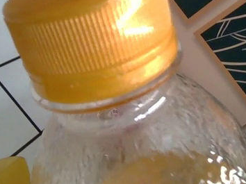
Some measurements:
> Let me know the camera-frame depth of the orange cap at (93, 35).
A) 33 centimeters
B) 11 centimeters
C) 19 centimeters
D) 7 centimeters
D
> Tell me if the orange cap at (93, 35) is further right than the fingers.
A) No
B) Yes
A
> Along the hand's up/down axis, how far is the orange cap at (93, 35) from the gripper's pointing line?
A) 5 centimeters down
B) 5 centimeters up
B
